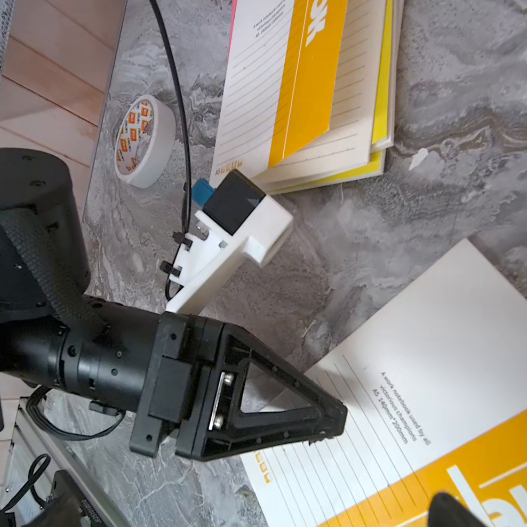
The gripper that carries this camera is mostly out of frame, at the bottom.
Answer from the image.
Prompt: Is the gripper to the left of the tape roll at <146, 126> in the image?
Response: No

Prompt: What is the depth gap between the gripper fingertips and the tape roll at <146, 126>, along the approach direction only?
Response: The forward offset of the tape roll at <146, 126> from the gripper's fingertips along the approach axis is 378 mm.

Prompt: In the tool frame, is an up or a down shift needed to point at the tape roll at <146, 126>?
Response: For pointing at the tape roll at <146, 126>, the required vertical shift in the tool frame is up.

